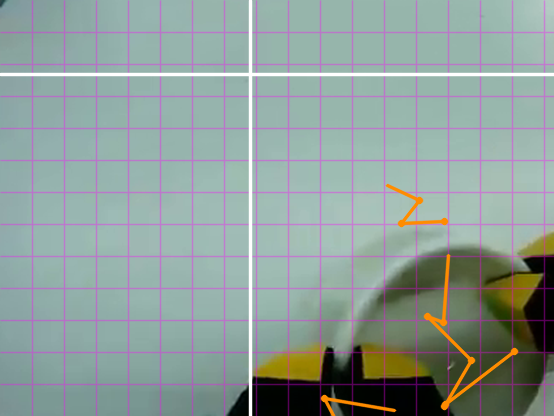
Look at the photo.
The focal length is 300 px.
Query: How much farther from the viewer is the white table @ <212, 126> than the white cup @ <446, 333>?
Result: approximately 0.119 m
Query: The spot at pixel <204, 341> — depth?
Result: approximately 0.189 m
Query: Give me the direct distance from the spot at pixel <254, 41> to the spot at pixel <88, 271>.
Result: approximately 0.255 m
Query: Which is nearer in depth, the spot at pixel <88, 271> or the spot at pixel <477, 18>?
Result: the spot at pixel <88, 271>
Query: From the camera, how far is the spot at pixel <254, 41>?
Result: approximately 0.265 m
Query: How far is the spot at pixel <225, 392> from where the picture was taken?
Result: approximately 0.178 m
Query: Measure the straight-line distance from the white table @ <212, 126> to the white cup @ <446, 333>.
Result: approximately 0.218 m
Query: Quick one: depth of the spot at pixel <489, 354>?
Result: approximately 0.110 m
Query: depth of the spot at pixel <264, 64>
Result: approximately 0.255 m
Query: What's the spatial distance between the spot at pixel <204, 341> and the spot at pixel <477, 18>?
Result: approximately 0.494 m
